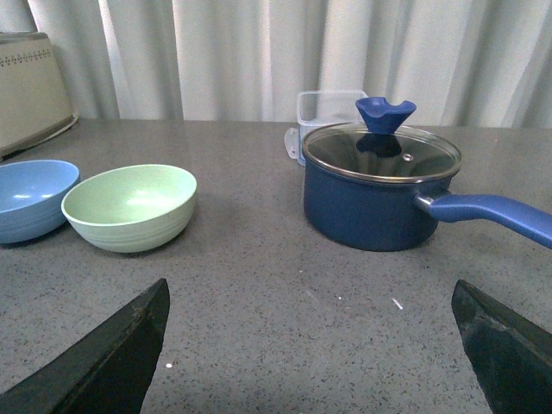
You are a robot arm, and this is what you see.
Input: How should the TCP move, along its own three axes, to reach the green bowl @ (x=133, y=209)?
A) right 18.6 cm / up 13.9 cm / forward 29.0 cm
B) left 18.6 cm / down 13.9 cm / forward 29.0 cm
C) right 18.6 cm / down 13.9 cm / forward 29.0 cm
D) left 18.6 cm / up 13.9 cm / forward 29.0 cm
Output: B)
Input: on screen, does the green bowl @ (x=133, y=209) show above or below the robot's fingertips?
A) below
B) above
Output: B)
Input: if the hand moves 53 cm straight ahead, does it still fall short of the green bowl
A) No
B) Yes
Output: A)
